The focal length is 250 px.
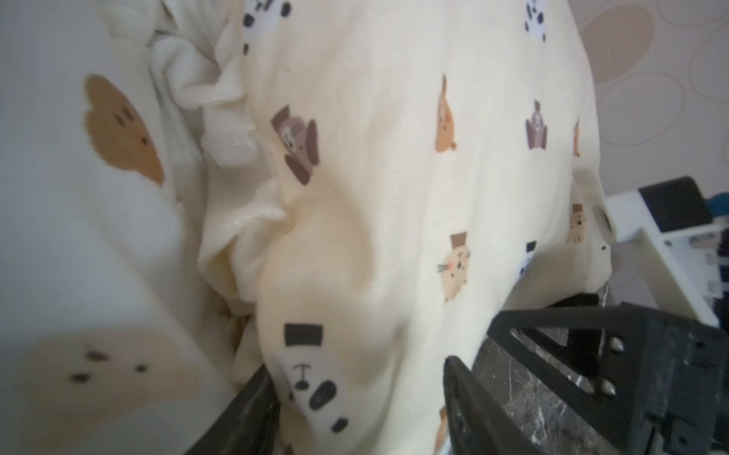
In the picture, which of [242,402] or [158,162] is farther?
[158,162]

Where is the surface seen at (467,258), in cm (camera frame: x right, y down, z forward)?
(5.3, 1.5, 12.8)

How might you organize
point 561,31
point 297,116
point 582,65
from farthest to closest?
1. point 582,65
2. point 561,31
3. point 297,116

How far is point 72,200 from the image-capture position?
0.064 metres

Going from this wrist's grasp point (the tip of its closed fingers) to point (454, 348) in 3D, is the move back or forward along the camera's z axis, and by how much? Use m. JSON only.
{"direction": "forward", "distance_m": 0.031}

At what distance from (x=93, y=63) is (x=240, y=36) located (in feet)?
0.170

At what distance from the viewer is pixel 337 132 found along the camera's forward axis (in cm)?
8.7

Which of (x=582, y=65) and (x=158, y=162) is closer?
(x=158, y=162)

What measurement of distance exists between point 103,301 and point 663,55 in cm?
69.0

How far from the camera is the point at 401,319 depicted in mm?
94

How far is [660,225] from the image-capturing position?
16.5 centimetres

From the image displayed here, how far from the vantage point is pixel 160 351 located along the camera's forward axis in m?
0.072

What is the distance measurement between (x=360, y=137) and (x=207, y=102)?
3.06 inches

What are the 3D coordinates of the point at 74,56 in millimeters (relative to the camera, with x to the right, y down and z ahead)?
(-85, -47, 75)

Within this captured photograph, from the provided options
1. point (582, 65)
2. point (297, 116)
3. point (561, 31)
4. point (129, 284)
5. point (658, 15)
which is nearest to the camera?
point (129, 284)

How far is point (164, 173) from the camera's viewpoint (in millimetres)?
95

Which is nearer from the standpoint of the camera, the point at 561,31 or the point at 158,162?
the point at 158,162

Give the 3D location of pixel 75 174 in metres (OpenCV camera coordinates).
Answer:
(-0.074, -0.013, 0.066)

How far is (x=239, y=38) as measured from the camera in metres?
0.112

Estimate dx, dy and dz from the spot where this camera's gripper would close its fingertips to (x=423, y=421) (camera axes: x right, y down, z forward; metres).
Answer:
(0.026, 0.028, 0.013)

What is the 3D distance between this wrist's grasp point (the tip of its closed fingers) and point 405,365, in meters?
0.017

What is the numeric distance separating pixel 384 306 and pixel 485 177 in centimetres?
8.7

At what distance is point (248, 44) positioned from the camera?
0.345 ft

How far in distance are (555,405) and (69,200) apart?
1.341 ft

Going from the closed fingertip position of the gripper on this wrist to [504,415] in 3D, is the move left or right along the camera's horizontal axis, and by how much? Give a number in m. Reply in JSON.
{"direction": "right", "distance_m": 0.037}

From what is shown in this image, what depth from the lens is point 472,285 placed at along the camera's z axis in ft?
0.441

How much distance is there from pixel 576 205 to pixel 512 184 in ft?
0.386
